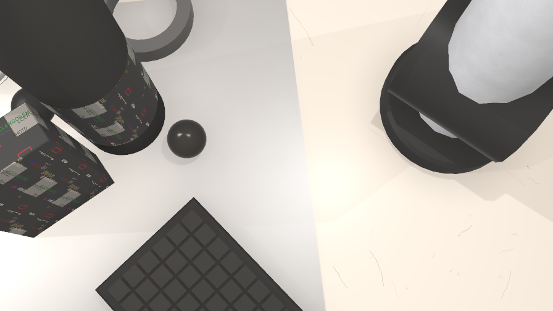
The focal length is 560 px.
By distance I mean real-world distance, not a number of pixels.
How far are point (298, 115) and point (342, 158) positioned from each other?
6.5 cm

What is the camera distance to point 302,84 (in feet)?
1.983

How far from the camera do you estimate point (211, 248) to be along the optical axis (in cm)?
54.6

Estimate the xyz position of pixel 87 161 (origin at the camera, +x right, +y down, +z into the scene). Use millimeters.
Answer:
(-171, 6, 506)

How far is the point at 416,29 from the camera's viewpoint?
619 mm

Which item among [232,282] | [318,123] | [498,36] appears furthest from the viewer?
[318,123]

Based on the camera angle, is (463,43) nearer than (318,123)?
Yes

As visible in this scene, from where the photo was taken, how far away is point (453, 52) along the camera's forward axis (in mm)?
448

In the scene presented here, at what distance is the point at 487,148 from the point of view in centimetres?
48.7

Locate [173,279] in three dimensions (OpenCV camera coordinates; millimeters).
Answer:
(-100, 121, 542)

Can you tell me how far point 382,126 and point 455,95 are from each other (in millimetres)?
132

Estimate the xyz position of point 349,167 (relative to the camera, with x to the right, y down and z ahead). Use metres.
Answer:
(0.076, 0.013, 0.583)

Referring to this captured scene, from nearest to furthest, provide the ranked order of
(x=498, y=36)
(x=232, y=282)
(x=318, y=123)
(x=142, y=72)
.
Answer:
(x=498, y=36)
(x=142, y=72)
(x=232, y=282)
(x=318, y=123)

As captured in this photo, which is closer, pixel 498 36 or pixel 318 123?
pixel 498 36

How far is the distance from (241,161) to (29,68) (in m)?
0.264

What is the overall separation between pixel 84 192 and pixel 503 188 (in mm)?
424

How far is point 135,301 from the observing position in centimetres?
53.5

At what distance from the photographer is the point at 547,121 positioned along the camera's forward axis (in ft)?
1.951

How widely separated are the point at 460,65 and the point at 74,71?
0.289 meters

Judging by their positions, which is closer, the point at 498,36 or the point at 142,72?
the point at 498,36

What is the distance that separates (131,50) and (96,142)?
0.121 m

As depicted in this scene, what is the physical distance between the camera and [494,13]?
1.219ft

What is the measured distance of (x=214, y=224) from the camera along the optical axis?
55.5 centimetres
